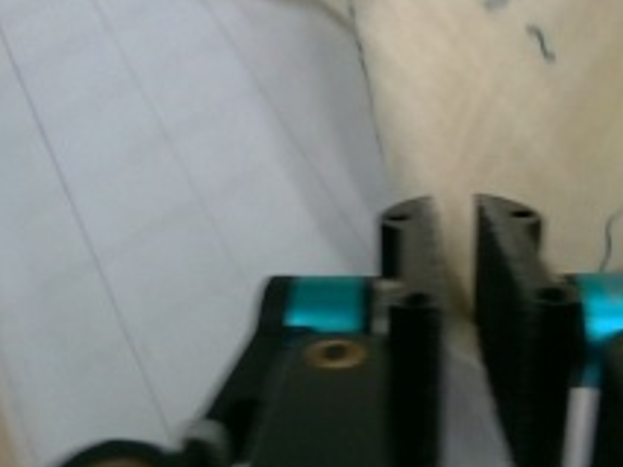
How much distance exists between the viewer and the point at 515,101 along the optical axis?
134 millimetres

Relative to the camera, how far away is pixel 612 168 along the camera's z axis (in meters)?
0.136

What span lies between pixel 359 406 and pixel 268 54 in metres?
0.126

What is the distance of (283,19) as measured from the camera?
0.172 metres

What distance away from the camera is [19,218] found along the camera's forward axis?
0.155 meters

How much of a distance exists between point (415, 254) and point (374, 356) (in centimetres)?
2.5

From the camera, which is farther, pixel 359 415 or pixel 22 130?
pixel 22 130

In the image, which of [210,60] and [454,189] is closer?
[454,189]

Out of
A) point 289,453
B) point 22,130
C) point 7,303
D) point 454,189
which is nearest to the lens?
point 289,453

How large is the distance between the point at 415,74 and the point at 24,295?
97 mm

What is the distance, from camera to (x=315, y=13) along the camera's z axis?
6.75 inches

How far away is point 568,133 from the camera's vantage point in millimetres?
135

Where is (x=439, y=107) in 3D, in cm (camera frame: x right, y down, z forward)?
(2.7, -2.7, 13.3)

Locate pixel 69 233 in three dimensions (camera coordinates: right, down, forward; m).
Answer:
(-0.054, 0.000, 0.151)

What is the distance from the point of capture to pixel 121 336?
138 mm

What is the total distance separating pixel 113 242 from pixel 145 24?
67 mm

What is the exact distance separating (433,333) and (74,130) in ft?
0.395

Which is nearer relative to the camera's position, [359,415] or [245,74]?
[359,415]

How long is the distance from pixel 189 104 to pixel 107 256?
4.4 cm

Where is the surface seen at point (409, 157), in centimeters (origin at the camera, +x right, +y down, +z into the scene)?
(2.0, -1.6, 12.9)

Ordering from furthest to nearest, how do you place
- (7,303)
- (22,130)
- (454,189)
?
(22,130) → (7,303) → (454,189)

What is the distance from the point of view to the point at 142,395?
132mm

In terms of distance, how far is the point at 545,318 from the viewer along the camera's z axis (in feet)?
0.238
